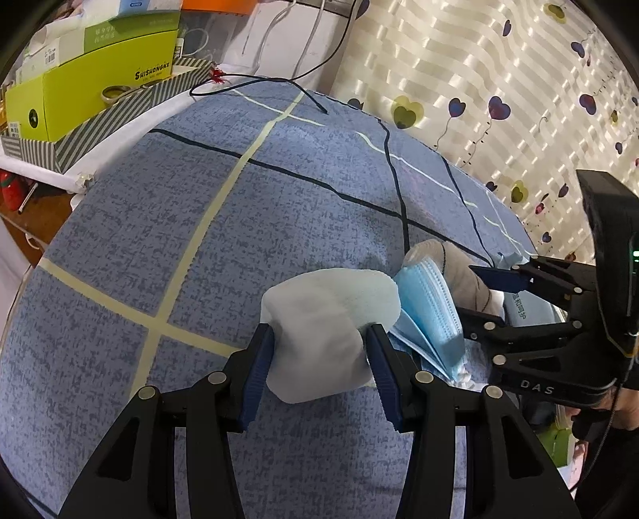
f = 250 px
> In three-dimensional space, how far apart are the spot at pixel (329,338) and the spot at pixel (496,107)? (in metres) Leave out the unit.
0.698
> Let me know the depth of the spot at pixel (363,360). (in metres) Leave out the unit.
0.110
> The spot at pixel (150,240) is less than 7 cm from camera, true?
no
